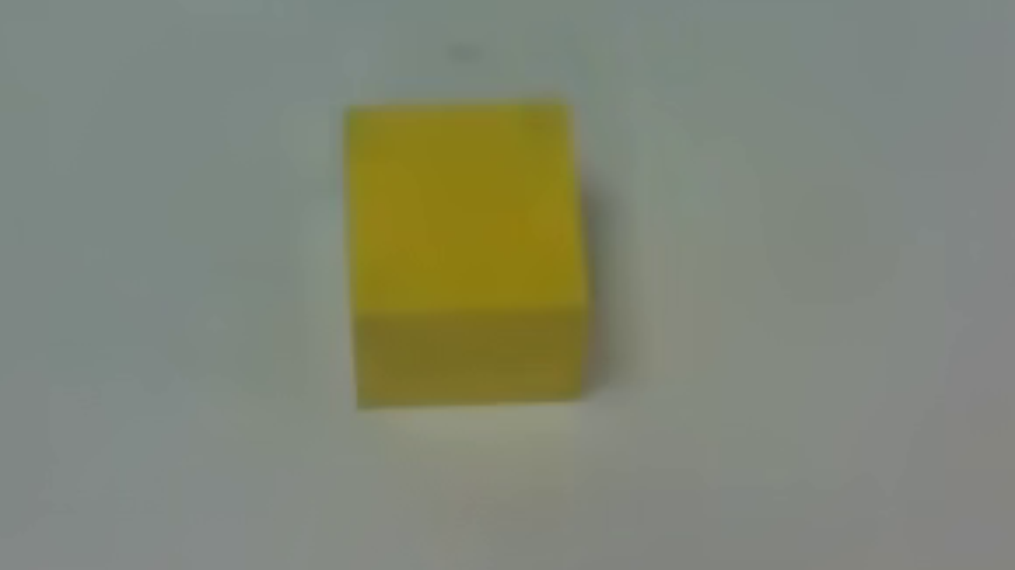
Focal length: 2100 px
1. I need the width of the yellow block at (467,246). Measure in mm.
40
